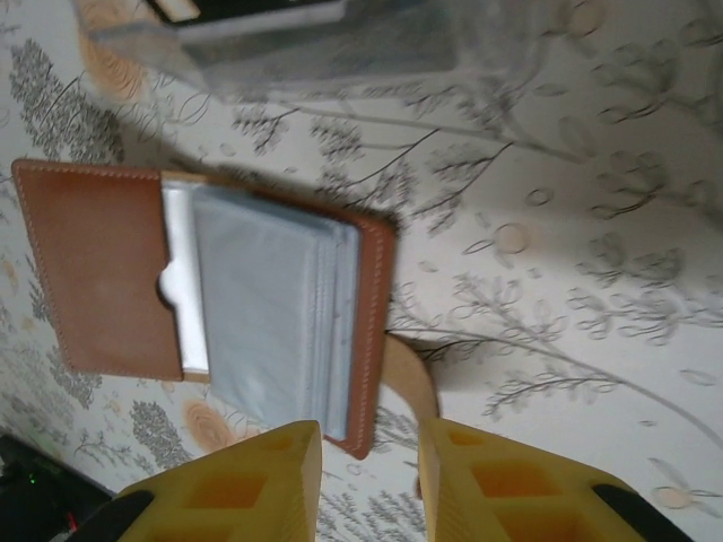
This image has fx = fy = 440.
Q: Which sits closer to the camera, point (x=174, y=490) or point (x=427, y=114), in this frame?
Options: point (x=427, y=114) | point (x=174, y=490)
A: point (x=174, y=490)
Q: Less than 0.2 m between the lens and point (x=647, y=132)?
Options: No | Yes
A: Yes
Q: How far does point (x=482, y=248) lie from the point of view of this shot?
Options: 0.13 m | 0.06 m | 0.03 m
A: 0.13 m
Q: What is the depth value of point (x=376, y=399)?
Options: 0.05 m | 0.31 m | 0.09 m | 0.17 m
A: 0.17 m
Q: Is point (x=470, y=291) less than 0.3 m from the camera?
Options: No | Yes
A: Yes
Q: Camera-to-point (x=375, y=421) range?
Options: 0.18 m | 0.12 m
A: 0.18 m
